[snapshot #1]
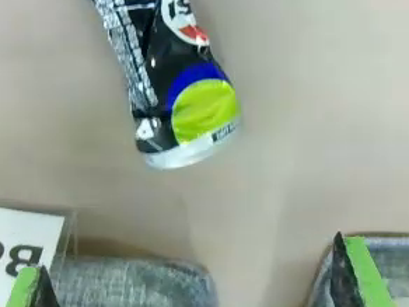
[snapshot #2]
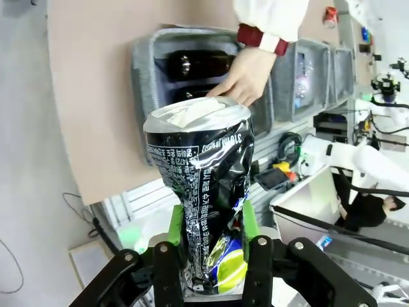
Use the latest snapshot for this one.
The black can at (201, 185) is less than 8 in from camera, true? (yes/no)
yes

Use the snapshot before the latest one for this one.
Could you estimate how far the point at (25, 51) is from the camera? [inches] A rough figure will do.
10

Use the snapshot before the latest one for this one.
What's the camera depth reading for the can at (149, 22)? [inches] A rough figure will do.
8

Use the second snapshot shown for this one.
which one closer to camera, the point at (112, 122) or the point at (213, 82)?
point at (112, 122)

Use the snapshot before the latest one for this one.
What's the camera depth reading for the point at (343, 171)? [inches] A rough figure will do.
12

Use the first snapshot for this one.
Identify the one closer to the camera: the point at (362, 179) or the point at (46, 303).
point at (46, 303)

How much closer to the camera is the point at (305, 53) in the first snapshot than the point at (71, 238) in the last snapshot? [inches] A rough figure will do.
36

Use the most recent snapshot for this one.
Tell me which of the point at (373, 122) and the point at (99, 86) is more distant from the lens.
point at (373, 122)

